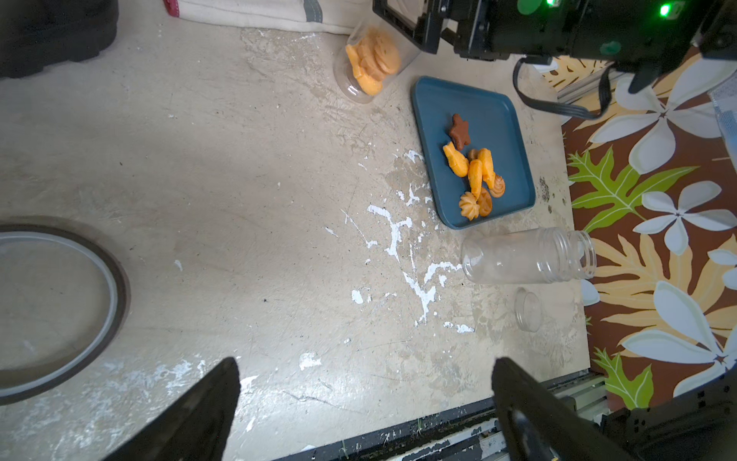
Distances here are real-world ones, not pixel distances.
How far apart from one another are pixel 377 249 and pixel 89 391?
0.810ft

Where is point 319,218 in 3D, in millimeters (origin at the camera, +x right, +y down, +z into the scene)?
(-49, -10, 270)

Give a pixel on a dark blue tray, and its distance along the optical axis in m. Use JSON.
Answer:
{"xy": [490, 112], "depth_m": 0.502}

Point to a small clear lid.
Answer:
(528, 310)

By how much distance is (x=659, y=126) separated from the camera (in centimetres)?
62.1

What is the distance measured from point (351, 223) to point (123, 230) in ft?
0.622

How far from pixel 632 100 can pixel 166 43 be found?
990 mm

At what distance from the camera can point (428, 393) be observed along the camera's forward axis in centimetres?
31.7

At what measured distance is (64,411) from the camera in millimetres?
156

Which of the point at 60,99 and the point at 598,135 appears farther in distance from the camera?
the point at 598,135

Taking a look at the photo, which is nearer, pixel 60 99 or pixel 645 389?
pixel 60 99

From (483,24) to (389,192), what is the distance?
18.0cm

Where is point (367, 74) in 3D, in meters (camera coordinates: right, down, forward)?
(0.001, -0.161, 0.289)

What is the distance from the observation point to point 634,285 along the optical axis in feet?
2.006

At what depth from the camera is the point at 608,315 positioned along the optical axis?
25.28 inches

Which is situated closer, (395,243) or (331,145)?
(331,145)

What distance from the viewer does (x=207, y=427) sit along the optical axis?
7.8cm

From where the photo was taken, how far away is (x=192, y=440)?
2.82 inches

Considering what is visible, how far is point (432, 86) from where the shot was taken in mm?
405

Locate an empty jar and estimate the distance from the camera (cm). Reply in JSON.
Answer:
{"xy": [526, 256], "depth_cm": 31.2}
